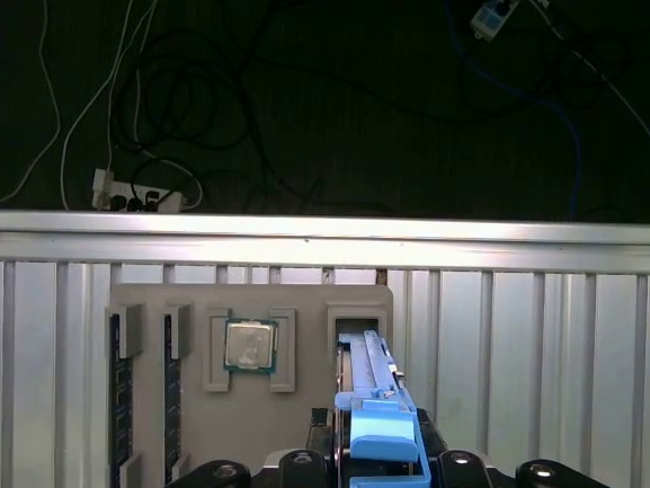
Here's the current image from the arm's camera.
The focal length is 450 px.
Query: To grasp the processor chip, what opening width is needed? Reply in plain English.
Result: The breadth of the processor chip is about 3.5 centimetres.
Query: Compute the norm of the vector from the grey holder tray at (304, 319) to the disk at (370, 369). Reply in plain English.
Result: The distance of the grey holder tray from the disk is about 13.9 centimetres.
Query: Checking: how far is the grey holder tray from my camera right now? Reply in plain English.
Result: The grey holder tray sits 32.5 centimetres from the camera.
